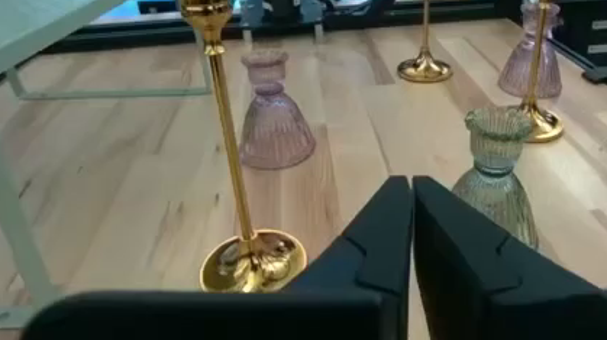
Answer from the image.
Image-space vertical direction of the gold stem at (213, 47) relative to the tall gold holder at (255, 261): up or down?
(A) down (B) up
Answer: B
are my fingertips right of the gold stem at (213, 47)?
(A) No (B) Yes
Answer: B
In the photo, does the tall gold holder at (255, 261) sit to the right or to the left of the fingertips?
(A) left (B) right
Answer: A
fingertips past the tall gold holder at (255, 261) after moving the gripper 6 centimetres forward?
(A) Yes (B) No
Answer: B
